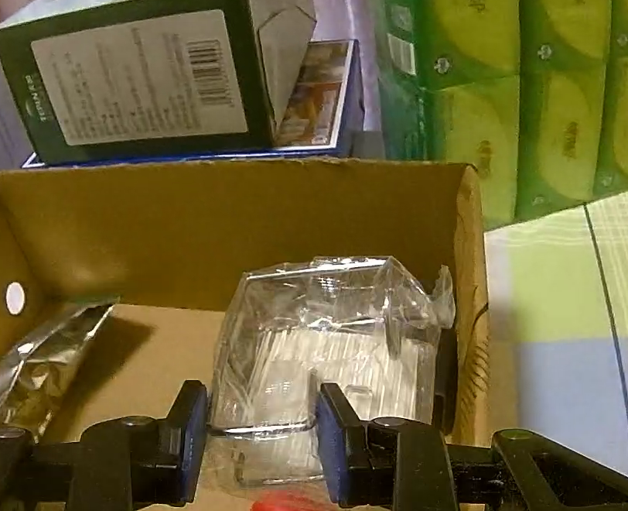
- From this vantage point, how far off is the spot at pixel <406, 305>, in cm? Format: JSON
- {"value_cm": 16.2}
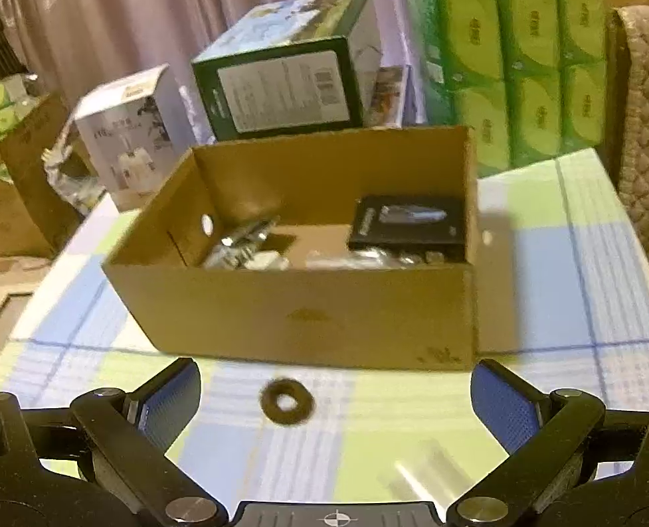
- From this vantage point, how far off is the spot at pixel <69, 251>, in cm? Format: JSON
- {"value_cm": 71.9}
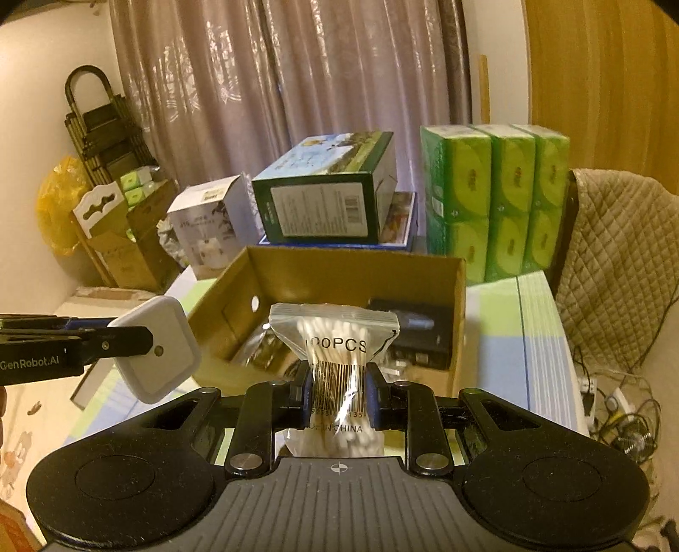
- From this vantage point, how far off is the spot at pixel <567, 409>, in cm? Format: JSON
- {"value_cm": 32.2}
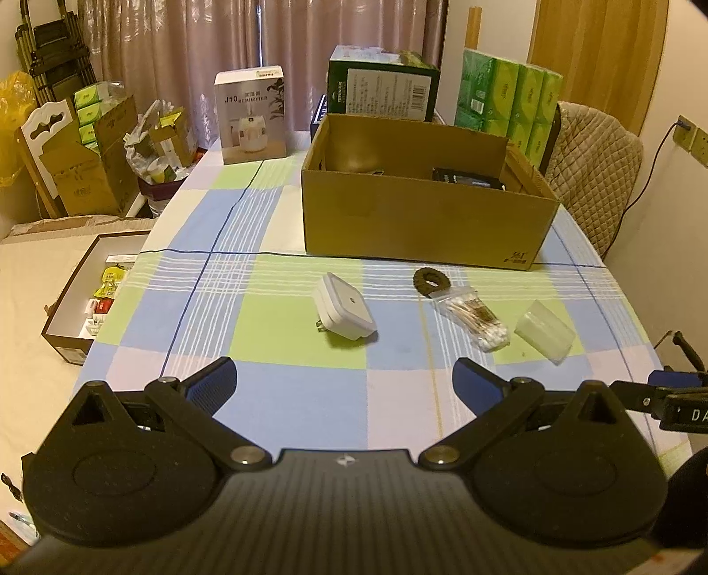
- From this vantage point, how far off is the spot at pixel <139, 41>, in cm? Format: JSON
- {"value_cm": 109.1}
